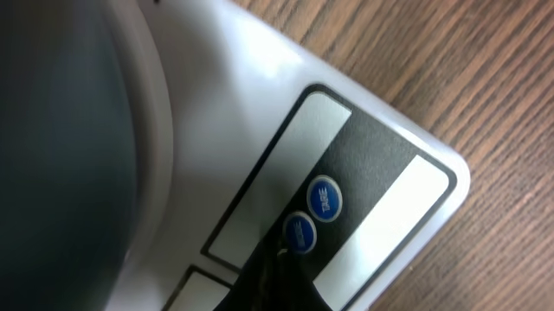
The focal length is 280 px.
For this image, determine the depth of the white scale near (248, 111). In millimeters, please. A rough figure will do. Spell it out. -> eighty-four millimetres
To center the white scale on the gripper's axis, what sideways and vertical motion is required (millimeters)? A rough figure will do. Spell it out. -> left by eight millimetres; up by forty-seven millimetres
